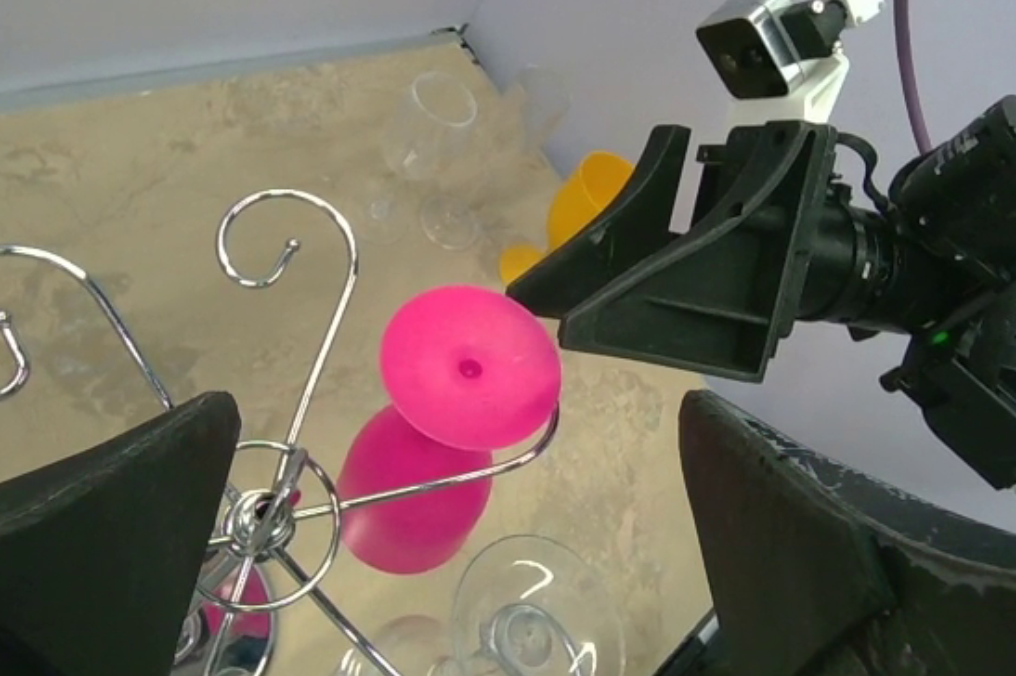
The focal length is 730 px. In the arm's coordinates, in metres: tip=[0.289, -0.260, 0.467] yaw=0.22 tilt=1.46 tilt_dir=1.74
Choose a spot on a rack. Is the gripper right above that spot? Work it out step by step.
Rack: at (257, 520)
Where the gripper would land: (301, 560)
Gap right in the picture ~ -0.019 m
Gap up in the picture ~ 0.008 m
Picture right, in the arm's axes = (cos(yaw), sin(yaw)) = (cos(0.22), sin(0.22)) = (0.976, 0.218)
Picture up, in the arm's axes = (-sin(yaw), cos(yaw)) = (-0.218, 0.976)
Move = gap right * picture right + gap up * picture up = -0.019 * (0.976, 0.218) + 0.008 * (-0.218, 0.976) = (-0.020, 0.004) m
Goal = tip + move = (0.289, -0.260) + (-0.020, 0.004) = (0.269, -0.256) m
Length of the move = sqrt((-0.020)**2 + 0.004**2) = 0.02040 m
Lined up (within 0.02 m)? 0.02040 >= 0.02, so no
